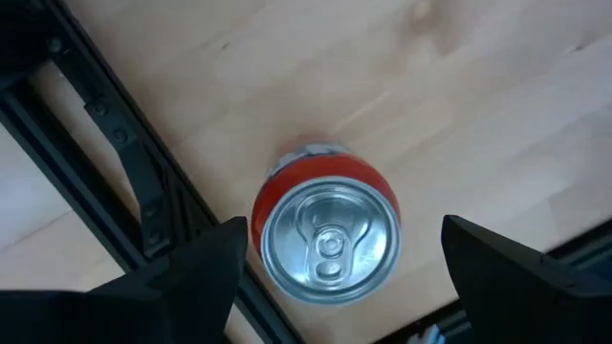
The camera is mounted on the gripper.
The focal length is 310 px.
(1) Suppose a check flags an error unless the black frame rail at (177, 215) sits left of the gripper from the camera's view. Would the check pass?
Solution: yes
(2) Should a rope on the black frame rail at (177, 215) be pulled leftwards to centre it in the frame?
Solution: no
